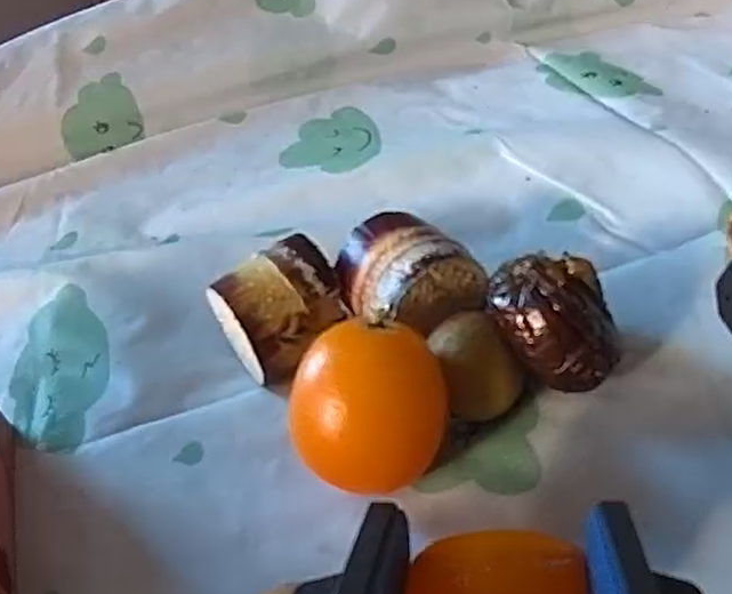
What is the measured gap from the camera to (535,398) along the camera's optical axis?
0.170m

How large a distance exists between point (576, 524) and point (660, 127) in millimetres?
175

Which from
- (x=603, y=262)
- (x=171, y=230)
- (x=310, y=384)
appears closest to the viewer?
(x=310, y=384)

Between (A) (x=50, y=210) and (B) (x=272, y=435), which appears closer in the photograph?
(B) (x=272, y=435)

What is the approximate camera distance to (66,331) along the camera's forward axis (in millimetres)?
225

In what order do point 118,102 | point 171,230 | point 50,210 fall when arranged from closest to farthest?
1. point 171,230
2. point 50,210
3. point 118,102

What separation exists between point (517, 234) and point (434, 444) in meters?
0.097

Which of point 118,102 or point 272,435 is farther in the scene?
point 118,102

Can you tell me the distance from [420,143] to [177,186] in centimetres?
10.7

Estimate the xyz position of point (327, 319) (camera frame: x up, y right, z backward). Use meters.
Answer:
(-0.006, -0.010, -0.185)

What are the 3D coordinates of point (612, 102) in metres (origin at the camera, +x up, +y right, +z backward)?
(0.085, 0.102, -0.277)

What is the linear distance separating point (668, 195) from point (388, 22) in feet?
0.612

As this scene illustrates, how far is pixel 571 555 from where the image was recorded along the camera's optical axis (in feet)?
0.352

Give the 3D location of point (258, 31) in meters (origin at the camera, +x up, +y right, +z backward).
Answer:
(0.137, -0.060, -0.343)

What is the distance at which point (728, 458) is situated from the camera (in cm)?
14.3

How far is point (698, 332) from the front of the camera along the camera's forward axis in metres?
0.173

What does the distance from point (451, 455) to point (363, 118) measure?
0.193 m

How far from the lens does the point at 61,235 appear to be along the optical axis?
28.4cm

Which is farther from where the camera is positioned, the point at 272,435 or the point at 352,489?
the point at 272,435

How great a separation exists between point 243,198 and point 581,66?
0.562 ft

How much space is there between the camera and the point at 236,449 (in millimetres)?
177

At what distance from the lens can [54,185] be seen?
316mm

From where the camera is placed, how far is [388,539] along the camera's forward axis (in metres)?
0.106
